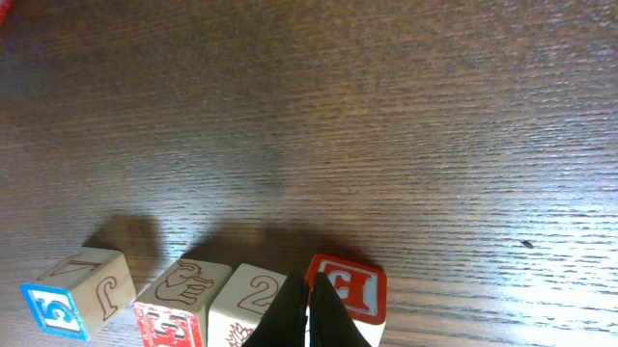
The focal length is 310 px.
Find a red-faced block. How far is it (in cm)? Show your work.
Position in the image: (359, 280)
Edge pixels: (321, 255), (385, 315)
Size in the image = √((385 − 321)² + (315 − 255)²) = 88 px
True size ≈ 3.3 cm
Distance = focal length × true size / size in the image = 310 × 3.3 / 88 = 11.6 cm
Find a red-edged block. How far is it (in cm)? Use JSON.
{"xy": [168, 326], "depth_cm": 12.4}
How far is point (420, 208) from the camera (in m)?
0.113
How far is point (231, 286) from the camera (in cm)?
12.6
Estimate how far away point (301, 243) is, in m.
0.131
